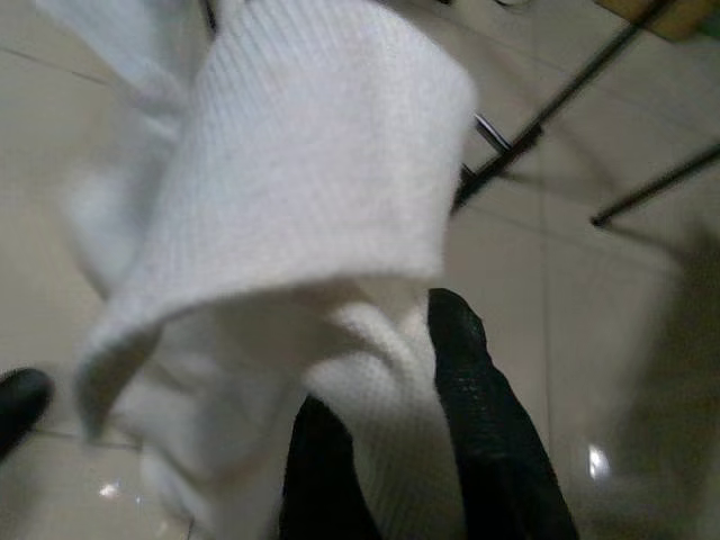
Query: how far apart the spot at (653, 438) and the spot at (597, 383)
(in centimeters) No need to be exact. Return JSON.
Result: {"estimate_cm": 15}
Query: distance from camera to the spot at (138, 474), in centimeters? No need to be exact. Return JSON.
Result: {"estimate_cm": 64}
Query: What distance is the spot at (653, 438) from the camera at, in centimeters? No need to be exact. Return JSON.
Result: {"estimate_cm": 90}
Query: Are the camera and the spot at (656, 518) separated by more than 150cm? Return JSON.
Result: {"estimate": false}
